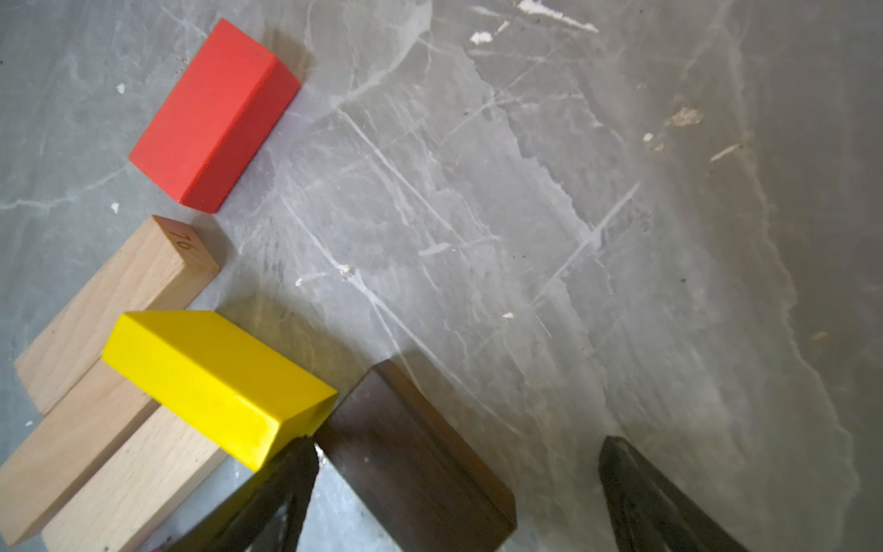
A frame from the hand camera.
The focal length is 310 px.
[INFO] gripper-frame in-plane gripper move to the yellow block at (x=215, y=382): Left by 6.5cm and up by 2.5cm.
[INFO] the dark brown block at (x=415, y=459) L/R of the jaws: Left.
